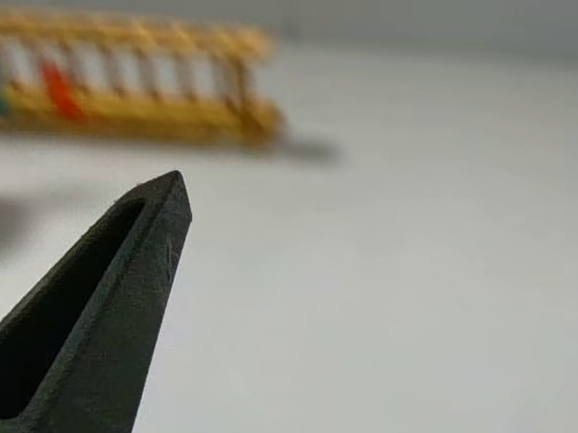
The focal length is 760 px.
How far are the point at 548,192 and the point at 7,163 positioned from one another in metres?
0.403

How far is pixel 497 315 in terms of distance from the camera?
17.44 inches

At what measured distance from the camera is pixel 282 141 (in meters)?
0.612

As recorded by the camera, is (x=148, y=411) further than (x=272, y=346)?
No

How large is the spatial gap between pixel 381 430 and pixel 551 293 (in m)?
0.153

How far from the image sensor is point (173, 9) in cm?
78.3

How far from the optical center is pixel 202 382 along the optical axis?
1.353 feet

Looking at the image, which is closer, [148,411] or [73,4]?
[148,411]

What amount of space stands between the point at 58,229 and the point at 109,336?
1.480 feet

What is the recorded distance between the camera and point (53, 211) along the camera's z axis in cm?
54.8

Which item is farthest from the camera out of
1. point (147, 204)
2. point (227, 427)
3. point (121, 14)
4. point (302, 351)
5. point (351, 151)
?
point (121, 14)

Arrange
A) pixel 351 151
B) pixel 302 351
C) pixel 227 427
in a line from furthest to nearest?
pixel 351 151 → pixel 302 351 → pixel 227 427

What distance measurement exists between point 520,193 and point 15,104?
1.321ft

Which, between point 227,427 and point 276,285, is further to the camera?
point 276,285

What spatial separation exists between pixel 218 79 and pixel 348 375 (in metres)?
0.370

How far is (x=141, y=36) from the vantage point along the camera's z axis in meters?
0.570

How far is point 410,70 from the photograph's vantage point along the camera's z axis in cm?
71.5

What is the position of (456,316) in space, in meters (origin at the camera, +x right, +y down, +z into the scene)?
(0.101, 0.060, 0.443)

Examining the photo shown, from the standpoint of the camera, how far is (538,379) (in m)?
0.399

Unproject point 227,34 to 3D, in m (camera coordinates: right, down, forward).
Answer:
(-0.042, -0.134, 0.568)

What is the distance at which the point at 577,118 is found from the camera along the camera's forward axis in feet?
2.076

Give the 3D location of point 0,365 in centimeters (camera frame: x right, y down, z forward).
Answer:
(-3.2, 1.7, 9.1)

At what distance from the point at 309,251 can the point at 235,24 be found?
1.174 feet
